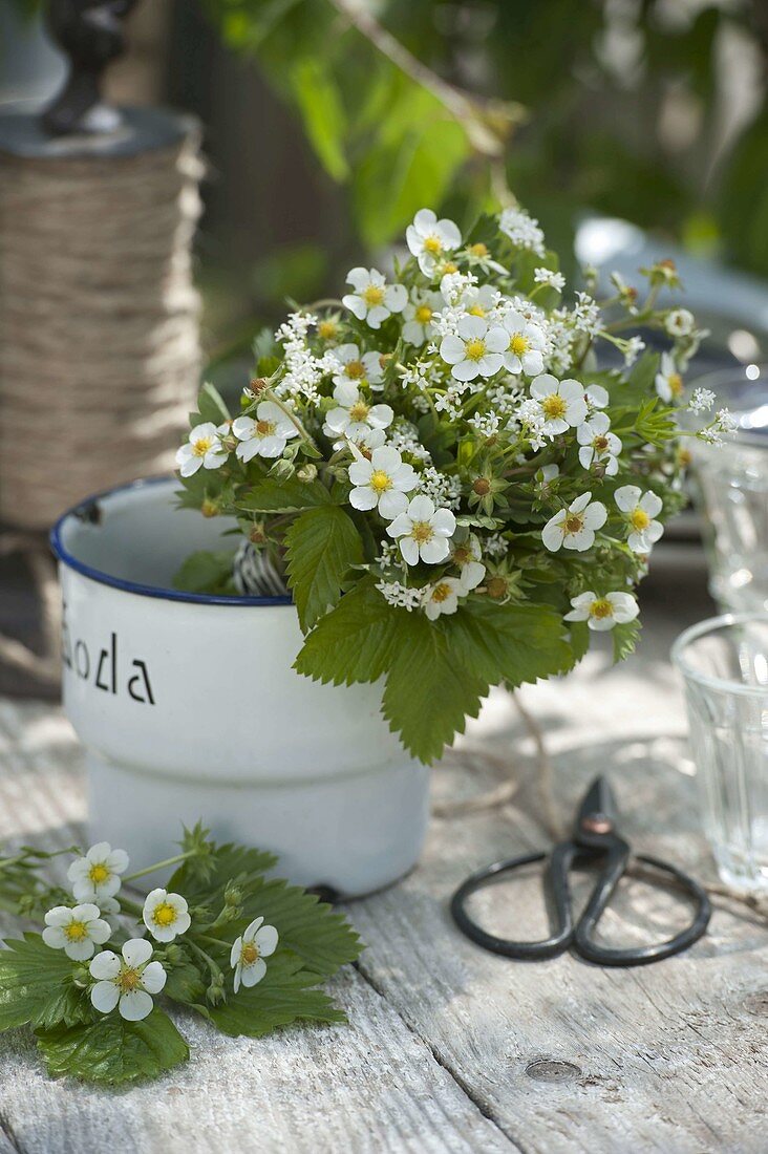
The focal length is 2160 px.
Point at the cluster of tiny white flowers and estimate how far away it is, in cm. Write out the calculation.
Position in the image: (301, 360)
Edge pixels: (296, 313), (307, 402)
Span in the image = √((307 − 296)² + (402 − 313)²) = 90 px
Physical span ≈ 2.5 cm
Distance = focal length × physical span ÷ span in the image = 2160 × 2.5 ÷ 90 = 60.0 cm
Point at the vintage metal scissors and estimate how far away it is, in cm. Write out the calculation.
Position in the image: (557, 872)
Edge pixels: (450, 903), (698, 883)
Span in the image = √((698 − 450)² + (903 − 883)²) = 249 px
Physical span ≈ 7.8 cm
Distance = focal length × physical span ÷ span in the image = 2160 × 7.8 ÷ 249 = 67.7 cm
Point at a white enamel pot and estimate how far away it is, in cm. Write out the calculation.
Position in the image: (218, 710)
Edge pixels: (52, 533), (385, 883)
Span in the image = √((385 − 52)² + (883 − 533)²) = 483 px
Physical span ≈ 14.6 cm
Distance = focal length × physical span ÷ span in the image = 2160 × 14.6 ÷ 483 = 65.3 cm
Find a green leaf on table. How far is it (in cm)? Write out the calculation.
Position in the image: (113, 1049)
Edge pixels: (42, 1052), (187, 1046)
Span in the image = √((187 − 42)² + (1052 − 1046)²) = 145 px
Physical span ≈ 4.0 cm
Distance = focal length × physical span ÷ span in the image = 2160 × 4.0 ÷ 145 = 59.6 cm
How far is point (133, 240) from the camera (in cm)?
85.6
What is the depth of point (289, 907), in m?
0.639
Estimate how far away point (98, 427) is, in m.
0.868
